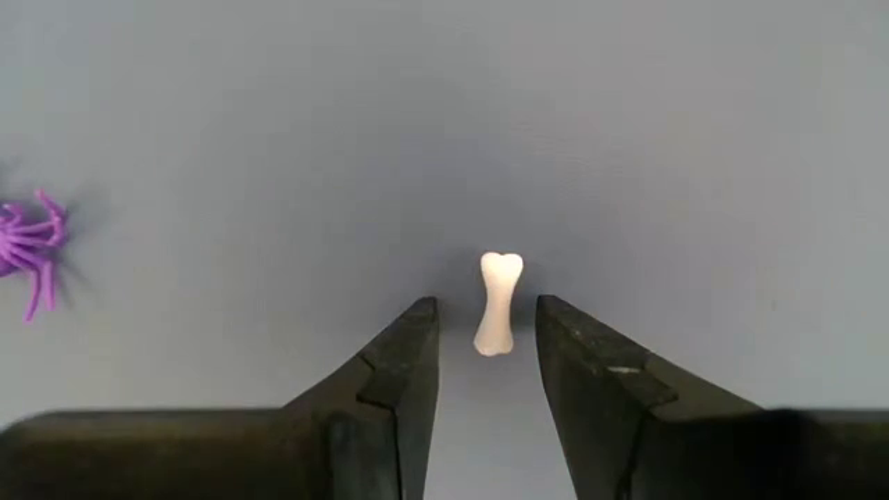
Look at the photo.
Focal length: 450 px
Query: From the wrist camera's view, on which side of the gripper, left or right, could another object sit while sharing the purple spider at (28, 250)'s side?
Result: left
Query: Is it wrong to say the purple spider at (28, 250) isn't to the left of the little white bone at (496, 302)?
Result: yes
